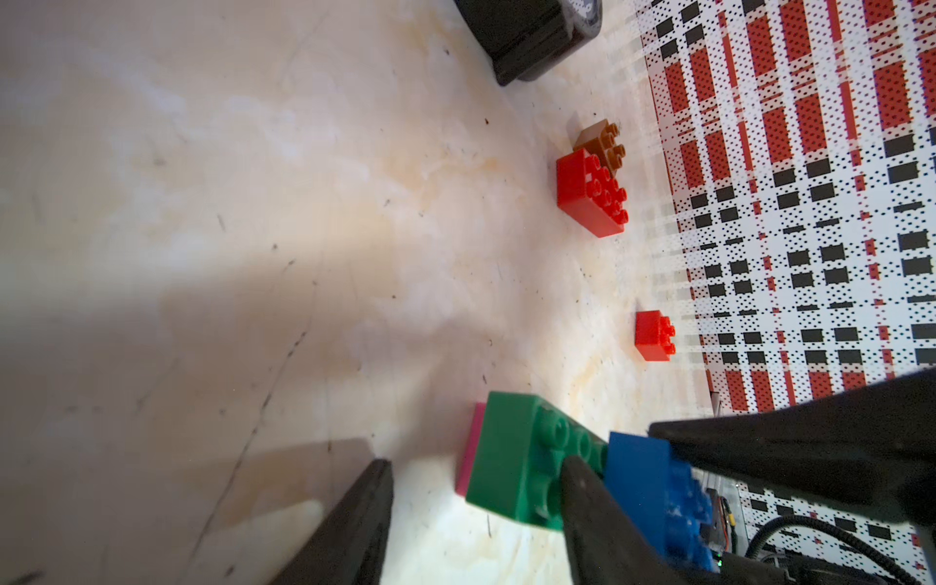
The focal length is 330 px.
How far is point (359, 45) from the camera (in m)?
0.113
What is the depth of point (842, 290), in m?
0.454
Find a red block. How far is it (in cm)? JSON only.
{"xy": [593, 198], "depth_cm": 20.4}
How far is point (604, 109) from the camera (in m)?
0.302
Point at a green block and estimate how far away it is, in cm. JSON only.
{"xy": [531, 435], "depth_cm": 9.5}
